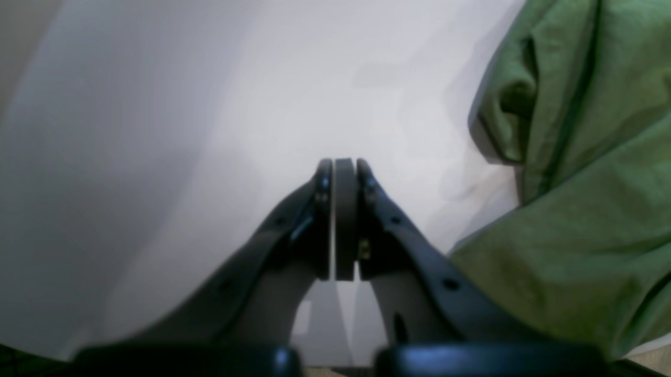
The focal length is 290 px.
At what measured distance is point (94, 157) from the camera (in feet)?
0.626

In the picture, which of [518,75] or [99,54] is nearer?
[518,75]

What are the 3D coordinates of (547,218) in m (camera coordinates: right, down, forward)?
(0.106, 0.014, 0.145)

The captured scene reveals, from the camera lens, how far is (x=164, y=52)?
0.195 metres

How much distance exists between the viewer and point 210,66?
7.43 inches

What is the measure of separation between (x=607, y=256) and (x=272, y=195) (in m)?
0.178

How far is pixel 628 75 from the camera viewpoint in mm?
146

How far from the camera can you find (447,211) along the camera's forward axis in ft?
0.525

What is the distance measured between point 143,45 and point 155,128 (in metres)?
0.063

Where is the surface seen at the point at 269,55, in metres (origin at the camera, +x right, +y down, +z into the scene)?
(-0.047, -0.089, 0.184)

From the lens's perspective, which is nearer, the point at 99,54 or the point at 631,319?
the point at 631,319

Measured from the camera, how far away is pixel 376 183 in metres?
0.104

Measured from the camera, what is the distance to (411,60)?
174 mm

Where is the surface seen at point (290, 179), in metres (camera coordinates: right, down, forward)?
(-0.031, -0.007, 0.172)

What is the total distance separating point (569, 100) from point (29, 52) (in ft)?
1.200

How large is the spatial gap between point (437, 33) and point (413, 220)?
115 millimetres

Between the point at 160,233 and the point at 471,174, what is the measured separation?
191mm

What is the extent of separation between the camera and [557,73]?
149 mm

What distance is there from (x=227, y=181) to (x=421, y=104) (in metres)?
0.127

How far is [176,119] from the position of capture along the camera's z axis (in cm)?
18.7

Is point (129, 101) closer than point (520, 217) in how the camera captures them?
No
